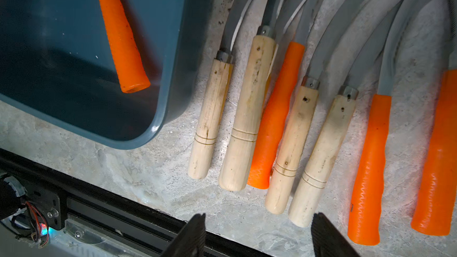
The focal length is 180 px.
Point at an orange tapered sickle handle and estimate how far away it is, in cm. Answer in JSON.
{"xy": [134, 80], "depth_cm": 18.6}
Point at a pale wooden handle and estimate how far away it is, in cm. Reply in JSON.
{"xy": [321, 161], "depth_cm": 16.6}
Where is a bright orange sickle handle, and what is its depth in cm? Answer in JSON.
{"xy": [431, 220], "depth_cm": 16.4}
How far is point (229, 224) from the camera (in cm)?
23.3
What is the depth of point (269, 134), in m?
0.179
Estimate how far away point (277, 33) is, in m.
0.168
